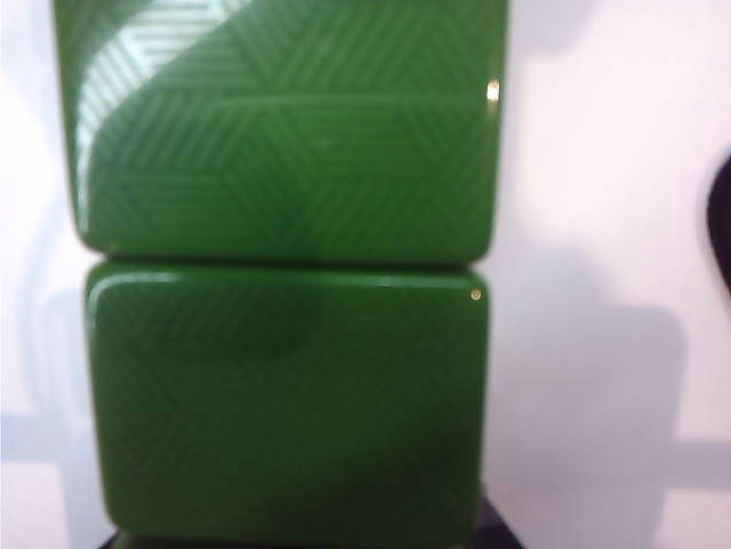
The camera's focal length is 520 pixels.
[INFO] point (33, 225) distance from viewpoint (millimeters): 100
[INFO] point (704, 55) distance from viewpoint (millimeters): 89
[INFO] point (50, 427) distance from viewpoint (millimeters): 108
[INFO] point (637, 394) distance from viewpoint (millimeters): 101
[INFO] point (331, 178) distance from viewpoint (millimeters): 52
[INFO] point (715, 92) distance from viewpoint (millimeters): 90
